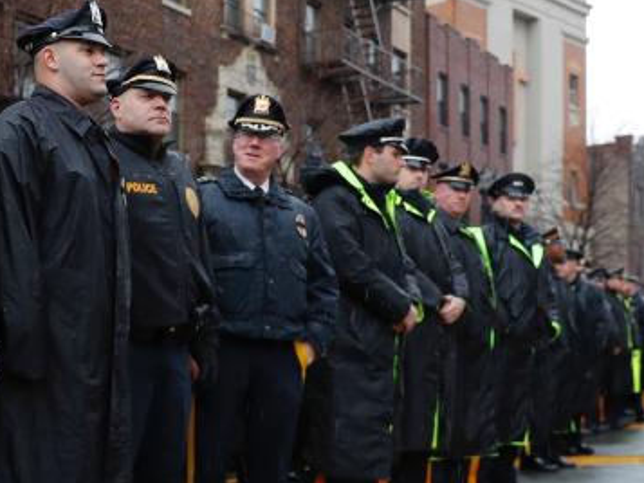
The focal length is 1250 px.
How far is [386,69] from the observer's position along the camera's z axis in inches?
1327

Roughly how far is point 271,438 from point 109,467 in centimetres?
160

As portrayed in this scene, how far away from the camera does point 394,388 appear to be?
7.08m

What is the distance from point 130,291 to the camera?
4.89 meters

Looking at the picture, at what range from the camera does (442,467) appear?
8.79m

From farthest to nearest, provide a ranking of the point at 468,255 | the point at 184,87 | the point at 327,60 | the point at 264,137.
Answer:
the point at 327,60 → the point at 184,87 → the point at 468,255 → the point at 264,137

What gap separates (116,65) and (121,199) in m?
18.0

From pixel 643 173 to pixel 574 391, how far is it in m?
53.0

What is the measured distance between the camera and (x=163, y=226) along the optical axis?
5.10 m

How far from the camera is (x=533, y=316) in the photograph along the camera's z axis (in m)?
9.71

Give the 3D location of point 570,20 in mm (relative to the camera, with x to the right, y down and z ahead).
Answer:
(10399, -9354, 55880)

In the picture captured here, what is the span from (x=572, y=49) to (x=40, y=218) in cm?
5338

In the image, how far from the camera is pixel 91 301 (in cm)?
449

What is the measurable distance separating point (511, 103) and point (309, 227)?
41750mm

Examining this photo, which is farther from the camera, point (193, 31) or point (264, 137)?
point (193, 31)

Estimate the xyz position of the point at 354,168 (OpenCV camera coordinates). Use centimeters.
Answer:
(18, -41, 726)

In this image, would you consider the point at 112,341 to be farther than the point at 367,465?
No

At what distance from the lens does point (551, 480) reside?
1134cm

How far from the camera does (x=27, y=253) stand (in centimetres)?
433

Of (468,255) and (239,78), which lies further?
(239,78)

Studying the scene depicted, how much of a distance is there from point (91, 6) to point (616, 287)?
46.6 ft

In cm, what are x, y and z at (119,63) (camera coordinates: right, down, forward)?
(-366, -323, 2254)

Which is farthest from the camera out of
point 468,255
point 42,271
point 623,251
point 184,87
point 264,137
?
point 623,251
